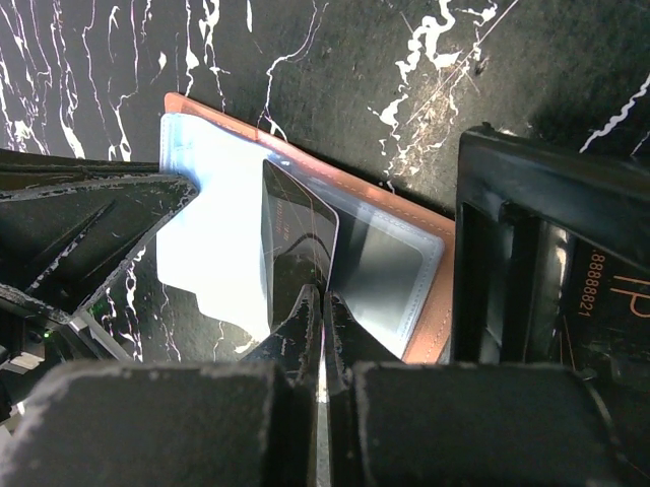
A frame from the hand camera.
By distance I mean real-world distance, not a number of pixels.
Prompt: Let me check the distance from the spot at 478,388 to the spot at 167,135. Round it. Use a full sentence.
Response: A string stretched from the spot at 478,388 to the spot at 167,135 would measure 18 centimeters.

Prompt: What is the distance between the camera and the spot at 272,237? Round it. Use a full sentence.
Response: From the viewpoint of this photo, the spot at 272,237 is 16 centimeters away.

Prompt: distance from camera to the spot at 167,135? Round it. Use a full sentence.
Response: The spot at 167,135 appears at a camera distance of 18 centimeters.

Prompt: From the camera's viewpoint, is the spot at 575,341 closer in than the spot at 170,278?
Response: Yes

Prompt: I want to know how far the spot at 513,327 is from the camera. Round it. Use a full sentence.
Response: The camera's distance to the spot at 513,327 comes out to 9 centimeters.

